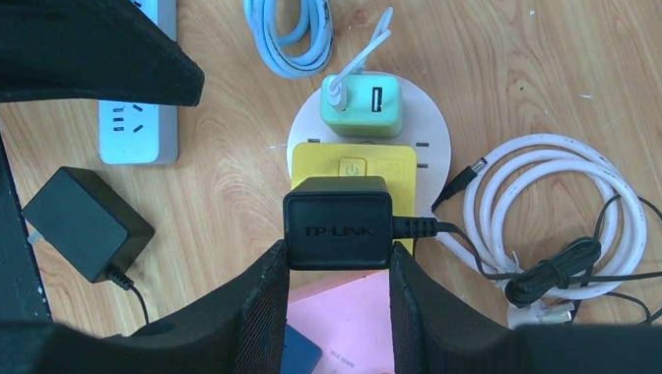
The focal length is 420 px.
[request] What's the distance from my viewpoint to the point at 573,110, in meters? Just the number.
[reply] 0.261
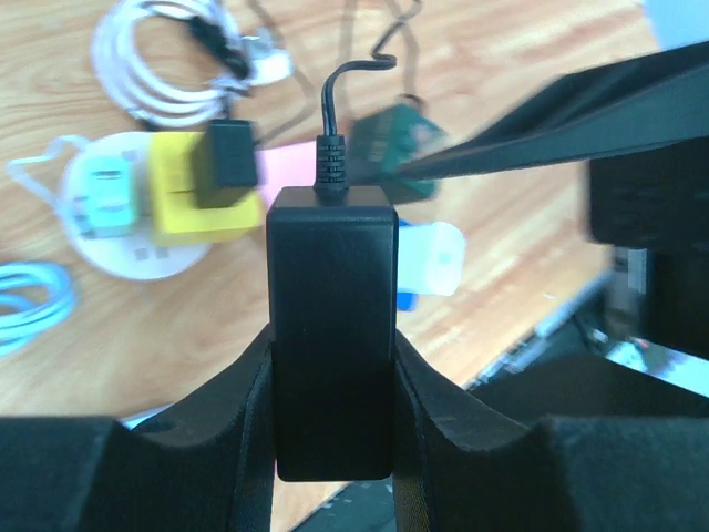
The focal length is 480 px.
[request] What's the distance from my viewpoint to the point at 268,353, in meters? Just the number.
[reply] 0.114
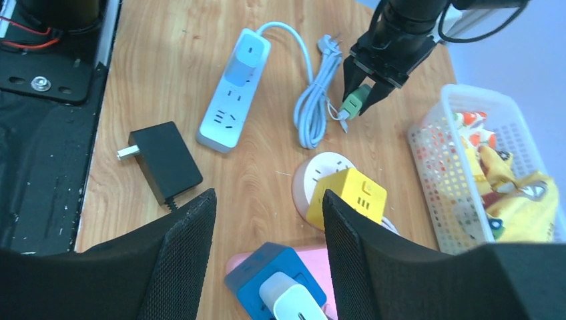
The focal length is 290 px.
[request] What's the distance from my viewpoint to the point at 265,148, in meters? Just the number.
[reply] 0.373
